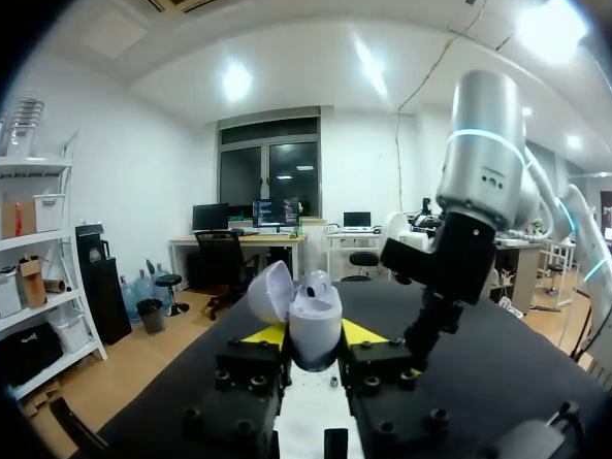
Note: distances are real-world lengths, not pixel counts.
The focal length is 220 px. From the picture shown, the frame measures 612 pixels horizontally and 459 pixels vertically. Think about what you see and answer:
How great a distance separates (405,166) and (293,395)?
9.779 ft

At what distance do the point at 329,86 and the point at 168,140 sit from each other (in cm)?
214.5

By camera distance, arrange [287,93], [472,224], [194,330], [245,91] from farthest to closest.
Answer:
[287,93], [245,91], [194,330], [472,224]

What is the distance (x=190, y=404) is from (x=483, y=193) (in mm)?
393

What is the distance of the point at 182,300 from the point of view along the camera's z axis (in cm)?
226.0

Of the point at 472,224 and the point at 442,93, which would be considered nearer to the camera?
the point at 472,224

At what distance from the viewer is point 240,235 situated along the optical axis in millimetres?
2485

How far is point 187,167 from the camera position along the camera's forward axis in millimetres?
2713

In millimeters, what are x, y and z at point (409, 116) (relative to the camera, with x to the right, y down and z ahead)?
(1460, -1659, 2566)

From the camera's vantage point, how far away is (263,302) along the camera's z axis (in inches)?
3.85

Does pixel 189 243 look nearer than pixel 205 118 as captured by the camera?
Yes

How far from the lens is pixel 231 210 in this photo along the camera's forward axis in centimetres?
323.7

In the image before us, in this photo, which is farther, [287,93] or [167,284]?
[287,93]

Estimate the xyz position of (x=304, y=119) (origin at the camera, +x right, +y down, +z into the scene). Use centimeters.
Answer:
(-2.7, -164.0, 293.0)

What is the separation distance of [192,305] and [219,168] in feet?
7.029

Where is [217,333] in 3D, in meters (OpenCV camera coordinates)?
(-0.176, 0.202, 0.365)

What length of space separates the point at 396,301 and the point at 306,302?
1.572 ft

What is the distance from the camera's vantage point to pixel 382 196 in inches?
107.58

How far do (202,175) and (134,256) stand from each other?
1.691m

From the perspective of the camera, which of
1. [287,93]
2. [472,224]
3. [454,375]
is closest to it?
[472,224]

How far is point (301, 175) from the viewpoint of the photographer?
9.956ft

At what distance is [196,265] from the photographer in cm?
273.5

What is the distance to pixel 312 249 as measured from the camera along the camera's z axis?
9.169 feet
